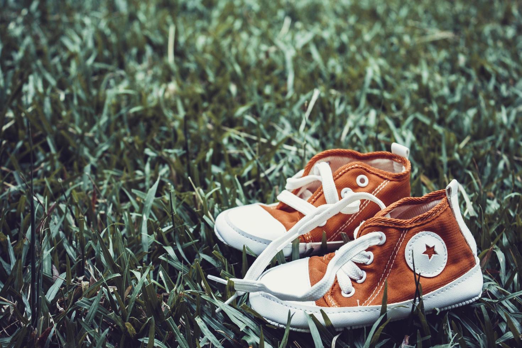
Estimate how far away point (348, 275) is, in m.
0.59
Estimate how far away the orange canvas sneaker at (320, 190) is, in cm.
63.1
